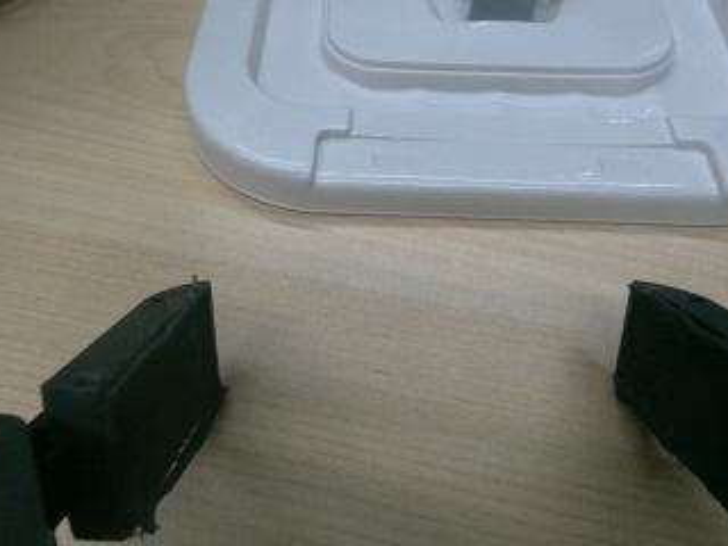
- pixel (576, 94) depth value: 5 inches
- camera range to the white lid at pixel (515, 103): 5 inches
- distance from camera to pixel (381, 299): 4 inches
- farthest of pixel (633, 319) and pixel (174, 246): pixel (174, 246)
- sensor-to-pixel (249, 474) distance: 4 inches
